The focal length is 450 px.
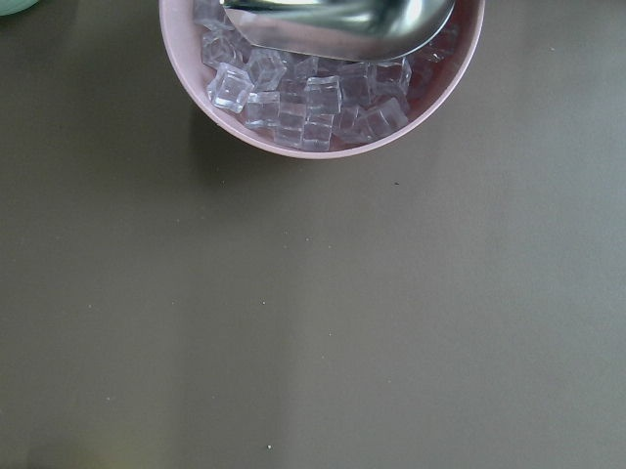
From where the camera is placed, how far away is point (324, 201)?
0.367 meters

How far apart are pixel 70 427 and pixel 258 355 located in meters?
0.168

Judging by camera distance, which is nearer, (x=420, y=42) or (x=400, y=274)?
(x=420, y=42)

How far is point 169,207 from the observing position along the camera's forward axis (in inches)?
14.73

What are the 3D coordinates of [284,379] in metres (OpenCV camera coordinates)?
(-0.024, 0.118, 0.364)

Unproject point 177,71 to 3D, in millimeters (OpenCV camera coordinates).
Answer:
(-85, -100, 280)

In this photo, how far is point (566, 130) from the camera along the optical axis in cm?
35.8

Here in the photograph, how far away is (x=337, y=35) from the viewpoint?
279 mm

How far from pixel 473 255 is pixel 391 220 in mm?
70

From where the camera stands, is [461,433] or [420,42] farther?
[461,433]

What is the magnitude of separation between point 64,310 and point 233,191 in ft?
0.567

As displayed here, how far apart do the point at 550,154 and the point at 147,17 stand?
1.148 feet

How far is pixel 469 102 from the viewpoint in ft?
1.191

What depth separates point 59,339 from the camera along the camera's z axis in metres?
0.375

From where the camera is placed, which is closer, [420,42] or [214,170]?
[420,42]

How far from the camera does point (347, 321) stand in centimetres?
36.3

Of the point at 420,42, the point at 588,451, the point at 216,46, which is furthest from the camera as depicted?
the point at 588,451

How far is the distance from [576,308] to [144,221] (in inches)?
13.91

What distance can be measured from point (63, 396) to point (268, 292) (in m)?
0.192

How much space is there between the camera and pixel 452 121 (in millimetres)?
363

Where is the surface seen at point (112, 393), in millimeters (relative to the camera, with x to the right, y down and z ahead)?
(-166, 132, 372)

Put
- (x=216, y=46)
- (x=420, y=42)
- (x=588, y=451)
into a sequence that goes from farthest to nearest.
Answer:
1. (x=588, y=451)
2. (x=216, y=46)
3. (x=420, y=42)

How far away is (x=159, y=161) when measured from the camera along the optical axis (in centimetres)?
37.6
